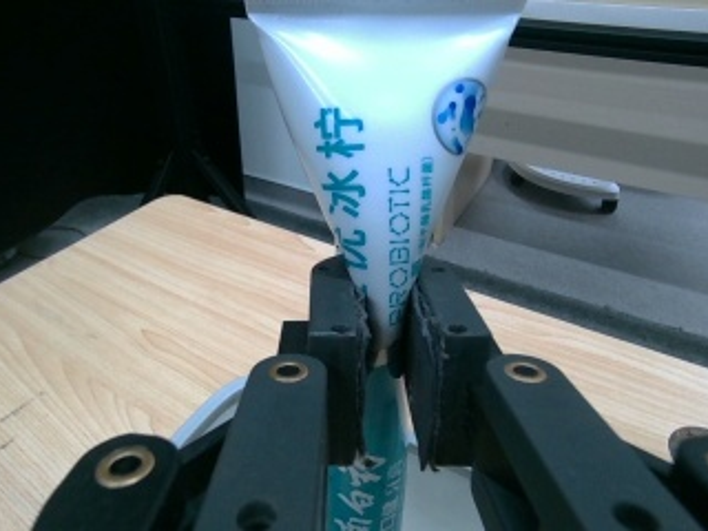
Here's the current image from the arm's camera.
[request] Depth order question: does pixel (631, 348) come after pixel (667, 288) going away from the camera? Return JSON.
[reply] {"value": false}
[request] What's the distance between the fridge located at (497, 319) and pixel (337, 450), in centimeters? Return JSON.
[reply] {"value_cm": null}
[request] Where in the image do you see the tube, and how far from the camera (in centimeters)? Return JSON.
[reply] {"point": [388, 133], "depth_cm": 7.5}
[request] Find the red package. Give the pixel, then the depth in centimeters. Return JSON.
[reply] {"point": null, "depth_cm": null}
